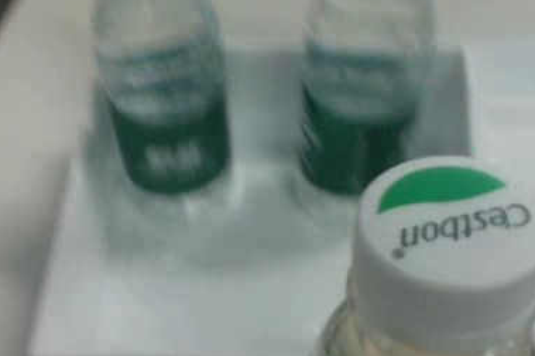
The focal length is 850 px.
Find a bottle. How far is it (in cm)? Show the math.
Position in the image: (370, 26)
Opposite edges: (304, 85), (421, 94)
Size in the image = √((421 - 304)² + (94 - 85)²) = 117 px
Physical size ≈ 5.4 cm
Depth = focal length · physical size / size in the image = 850 · 5.4 / 117 = 39.2 cm
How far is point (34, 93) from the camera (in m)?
0.551
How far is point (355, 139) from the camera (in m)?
0.408
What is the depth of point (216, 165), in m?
0.454
